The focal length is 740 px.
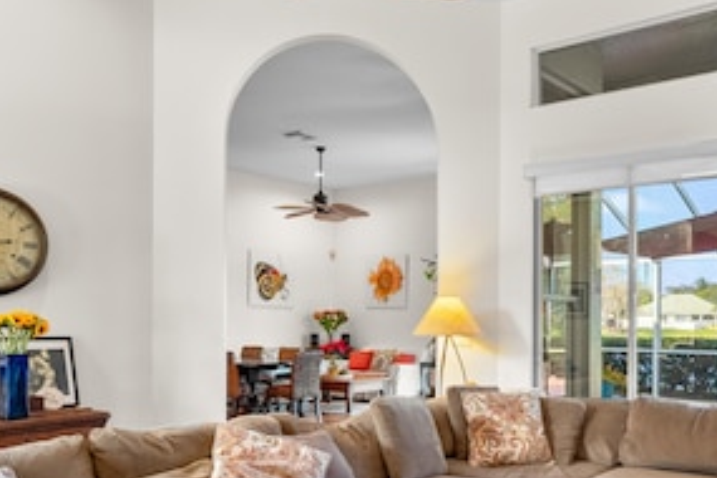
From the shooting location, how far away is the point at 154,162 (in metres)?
4.80

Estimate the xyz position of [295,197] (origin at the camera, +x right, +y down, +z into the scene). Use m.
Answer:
(-0.77, -0.51, 10.35)

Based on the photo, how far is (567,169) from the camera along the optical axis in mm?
5035

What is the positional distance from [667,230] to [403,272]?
214 inches

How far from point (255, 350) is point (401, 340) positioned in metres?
2.06

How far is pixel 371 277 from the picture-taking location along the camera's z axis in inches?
401

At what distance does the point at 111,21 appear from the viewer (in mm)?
4729

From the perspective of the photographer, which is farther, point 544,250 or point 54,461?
point 544,250

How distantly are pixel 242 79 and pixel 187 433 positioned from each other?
2.66m

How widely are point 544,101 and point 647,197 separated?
104cm

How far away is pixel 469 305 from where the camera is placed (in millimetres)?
5355

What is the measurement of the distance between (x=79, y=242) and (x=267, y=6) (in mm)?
1845

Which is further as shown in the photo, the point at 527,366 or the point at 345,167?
the point at 345,167

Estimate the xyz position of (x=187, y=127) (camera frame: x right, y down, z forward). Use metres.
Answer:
(-0.99, -0.65, 4.86)

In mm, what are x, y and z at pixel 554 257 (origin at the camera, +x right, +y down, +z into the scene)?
(1426, 139, 5226)

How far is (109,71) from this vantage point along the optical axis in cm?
467

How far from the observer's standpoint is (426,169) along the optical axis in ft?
31.6

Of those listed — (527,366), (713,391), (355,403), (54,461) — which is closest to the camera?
(54,461)

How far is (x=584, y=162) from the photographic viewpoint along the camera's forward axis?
4921mm

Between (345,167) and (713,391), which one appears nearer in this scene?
(713,391)

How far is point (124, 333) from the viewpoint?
455cm

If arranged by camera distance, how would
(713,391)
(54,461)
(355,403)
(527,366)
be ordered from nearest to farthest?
1. (54,461)
2. (713,391)
3. (527,366)
4. (355,403)

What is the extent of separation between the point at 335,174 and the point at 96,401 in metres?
5.92
